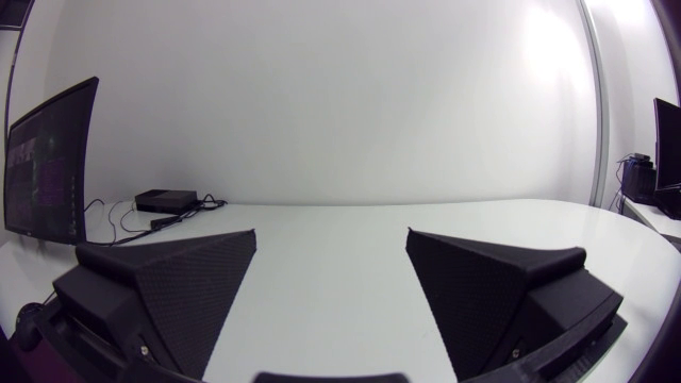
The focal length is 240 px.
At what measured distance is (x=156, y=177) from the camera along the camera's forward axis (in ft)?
2.727

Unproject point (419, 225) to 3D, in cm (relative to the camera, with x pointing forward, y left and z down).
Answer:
(61.4, -24.6, 14.1)

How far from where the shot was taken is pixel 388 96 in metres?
0.735

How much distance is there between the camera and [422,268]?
89 millimetres

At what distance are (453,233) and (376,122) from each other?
0.414m

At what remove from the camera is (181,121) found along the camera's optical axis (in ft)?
2.559

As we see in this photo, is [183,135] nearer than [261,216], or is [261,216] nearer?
[261,216]

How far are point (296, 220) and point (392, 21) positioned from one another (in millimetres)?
710

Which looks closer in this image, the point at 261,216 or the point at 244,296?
the point at 244,296

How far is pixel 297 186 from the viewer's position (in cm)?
81.3

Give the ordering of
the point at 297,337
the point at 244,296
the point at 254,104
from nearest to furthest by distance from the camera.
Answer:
the point at 297,337 < the point at 244,296 < the point at 254,104

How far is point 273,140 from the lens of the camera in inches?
30.87

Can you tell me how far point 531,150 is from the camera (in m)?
0.742

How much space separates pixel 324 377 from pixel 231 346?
122 mm

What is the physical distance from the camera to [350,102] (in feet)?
2.448

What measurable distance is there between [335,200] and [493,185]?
615 millimetres

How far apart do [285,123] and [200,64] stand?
1.342 feet

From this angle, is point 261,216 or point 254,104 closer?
point 261,216

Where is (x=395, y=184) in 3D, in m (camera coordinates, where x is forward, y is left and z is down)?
(0.796, -0.223, 0.039)

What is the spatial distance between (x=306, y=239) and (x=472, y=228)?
44.0 cm

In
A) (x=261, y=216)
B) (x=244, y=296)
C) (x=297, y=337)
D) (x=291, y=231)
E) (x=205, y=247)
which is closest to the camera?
(x=205, y=247)

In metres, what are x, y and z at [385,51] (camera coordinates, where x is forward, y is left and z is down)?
(0.703, -0.184, -0.396)

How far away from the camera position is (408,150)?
2.525ft
